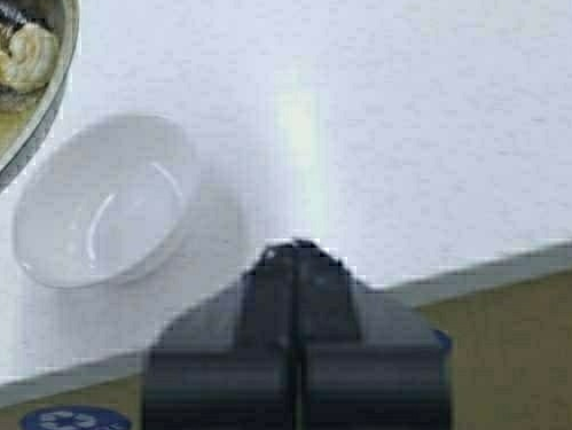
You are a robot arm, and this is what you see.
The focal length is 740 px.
Query: Not the pixel distance, the real one: how far is the spot at pixel (219, 196) from the spot at pixel (485, 366)?
Result: 9.8 inches
Query: Of the two, the spot at pixel (381, 125) and the spot at pixel (462, 409), which is closest to the camera?
Result: the spot at pixel (381, 125)
Query: From the camera's viewpoint, is the spot at pixel (192, 383) closer in than the spot at pixel (462, 25)?
Result: yep
Query: Which of these two is further from the camera: the spot at pixel (485, 366), the spot at pixel (397, 180)?
Result: the spot at pixel (485, 366)
